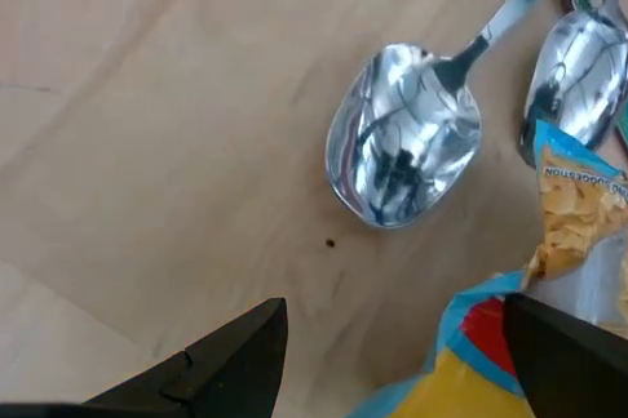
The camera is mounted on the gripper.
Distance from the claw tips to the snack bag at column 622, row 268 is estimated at 6cm.
